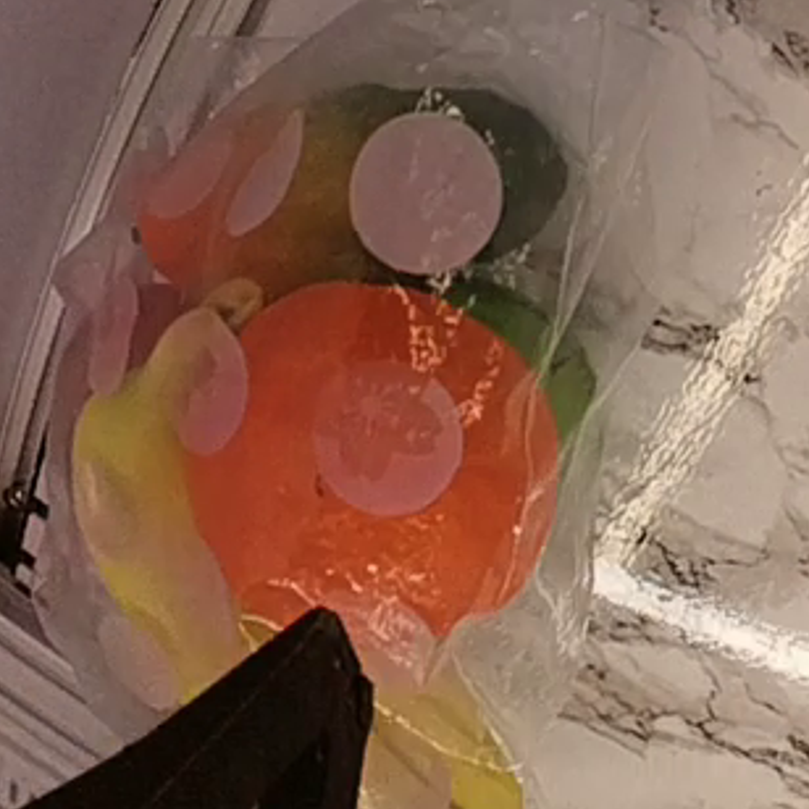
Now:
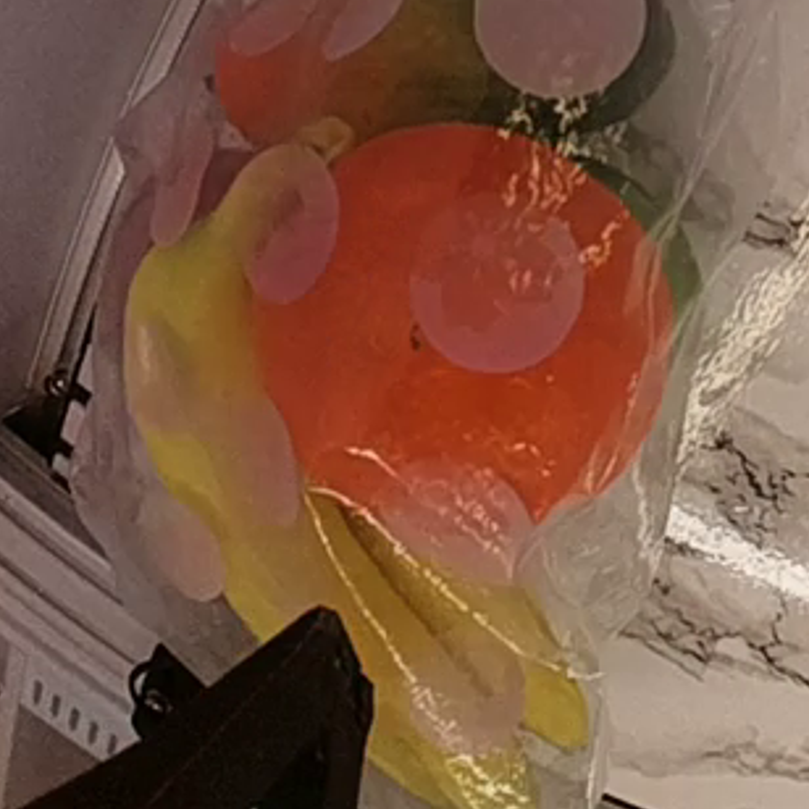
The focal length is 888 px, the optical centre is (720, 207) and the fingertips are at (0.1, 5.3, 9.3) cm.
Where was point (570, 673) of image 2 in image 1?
[491, 767]
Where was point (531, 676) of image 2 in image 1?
[457, 769]
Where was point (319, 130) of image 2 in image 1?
[231, 290]
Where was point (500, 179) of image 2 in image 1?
[382, 347]
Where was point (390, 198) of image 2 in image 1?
[290, 362]
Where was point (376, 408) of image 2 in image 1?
[293, 547]
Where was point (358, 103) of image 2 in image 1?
[269, 254]
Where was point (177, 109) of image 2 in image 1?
[106, 260]
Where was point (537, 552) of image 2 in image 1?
[448, 664]
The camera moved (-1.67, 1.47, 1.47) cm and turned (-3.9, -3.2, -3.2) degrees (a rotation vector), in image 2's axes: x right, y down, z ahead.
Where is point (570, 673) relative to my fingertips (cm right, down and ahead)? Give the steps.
In image 1: (491, 767)
Lens distortion: too large to triangulate
Depth by eye ≈ 16.4 cm
Right of the camera ≈ -3.1 cm
Down from the camera ≈ 9.6 cm
From the fingertips = (right, down, depth) - fingertips = (-3.1, 9.6, 16.4) - (0.1, 5.3, 9.3) = (-3.2, 4.3, 7.1) cm
Between the fingers? no
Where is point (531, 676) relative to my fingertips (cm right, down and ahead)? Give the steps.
In image 1: (457, 769)
Lens distortion: too large to triangulate
Depth by eye ≈ 16.1 cm
Right of the camera ≈ -3.9 cm
Down from the camera ≈ 9.6 cm
From the fingertips = (right, down, depth) - fingertips = (-3.9, 9.6, 16.1) - (0.1, 5.3, 9.3) = (-4.0, 4.3, 6.8) cm
Between the fingers? no
